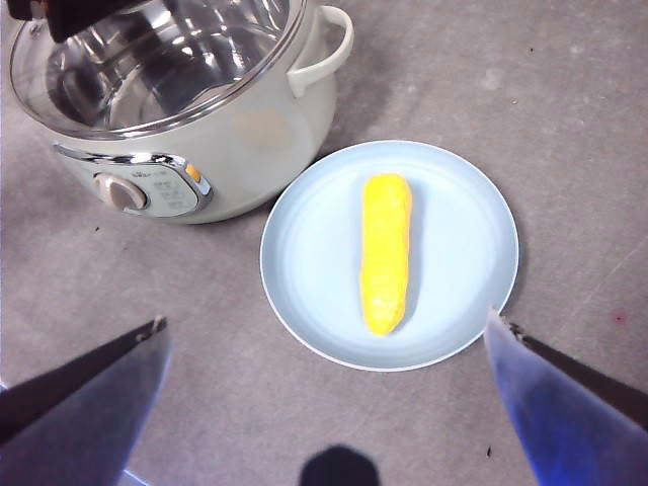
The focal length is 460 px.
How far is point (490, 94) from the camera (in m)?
0.437
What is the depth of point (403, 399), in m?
0.086
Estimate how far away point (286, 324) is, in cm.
34.1
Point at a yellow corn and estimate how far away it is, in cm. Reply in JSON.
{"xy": [388, 194], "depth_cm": 35.9}
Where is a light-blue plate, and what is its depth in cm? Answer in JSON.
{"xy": [462, 233], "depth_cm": 37.2}
